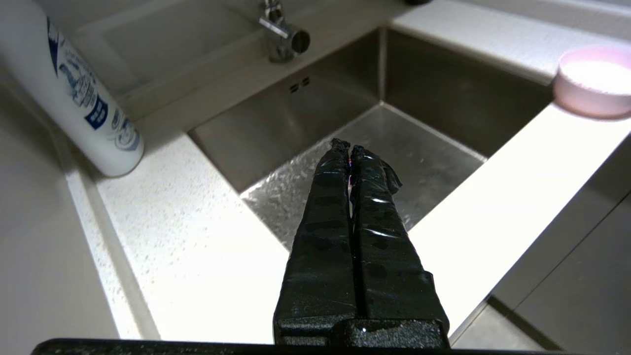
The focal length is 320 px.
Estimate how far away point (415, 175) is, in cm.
68.2
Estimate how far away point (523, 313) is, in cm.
91.2
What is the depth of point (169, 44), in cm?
55.7
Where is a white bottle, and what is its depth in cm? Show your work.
Location: (79, 88)
Edges: (41, 107), (89, 66)
Size in the image = √((89 - 41)² + (107 - 66)²) = 63 px
Actual size ≈ 7.6 cm
Distance = focal length × actual size / size in the image = 320 × 7.6 / 63 = 38.6 cm
